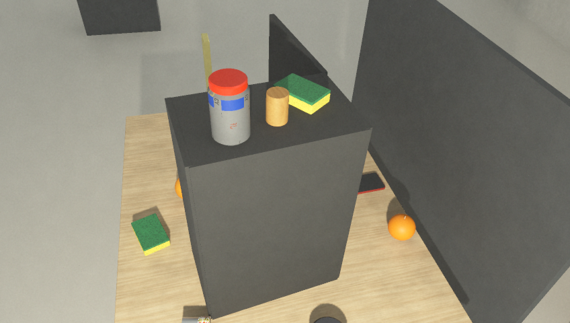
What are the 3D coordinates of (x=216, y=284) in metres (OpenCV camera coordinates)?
(-0.144, 0.256, 0.868)

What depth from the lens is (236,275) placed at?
2.867 feet

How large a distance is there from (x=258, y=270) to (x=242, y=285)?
55 millimetres

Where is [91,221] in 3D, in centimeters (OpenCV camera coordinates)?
(-96.2, 30.0, 206.8)

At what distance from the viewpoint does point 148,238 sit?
108.7 cm

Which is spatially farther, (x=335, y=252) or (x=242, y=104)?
(x=335, y=252)

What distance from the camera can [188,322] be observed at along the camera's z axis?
0.914m

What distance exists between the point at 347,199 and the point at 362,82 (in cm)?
87.8

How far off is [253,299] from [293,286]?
101mm

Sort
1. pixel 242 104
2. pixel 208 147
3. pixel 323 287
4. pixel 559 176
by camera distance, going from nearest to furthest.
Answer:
1. pixel 242 104
2. pixel 208 147
3. pixel 559 176
4. pixel 323 287

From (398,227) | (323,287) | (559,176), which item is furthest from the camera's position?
(398,227)

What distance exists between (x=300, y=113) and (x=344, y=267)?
19.52 inches

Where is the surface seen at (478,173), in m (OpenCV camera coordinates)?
(0.475, 0.030, 1.017)

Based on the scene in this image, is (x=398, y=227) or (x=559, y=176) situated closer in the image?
(x=559, y=176)

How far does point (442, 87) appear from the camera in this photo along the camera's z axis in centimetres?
111.4

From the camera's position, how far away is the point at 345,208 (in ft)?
2.823

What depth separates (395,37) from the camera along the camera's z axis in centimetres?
132.2

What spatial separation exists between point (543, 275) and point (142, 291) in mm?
893

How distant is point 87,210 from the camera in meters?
2.118

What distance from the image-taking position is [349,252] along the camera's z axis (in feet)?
3.648

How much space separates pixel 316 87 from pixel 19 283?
1716 millimetres

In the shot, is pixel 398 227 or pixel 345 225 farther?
pixel 398 227

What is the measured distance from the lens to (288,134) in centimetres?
71.2
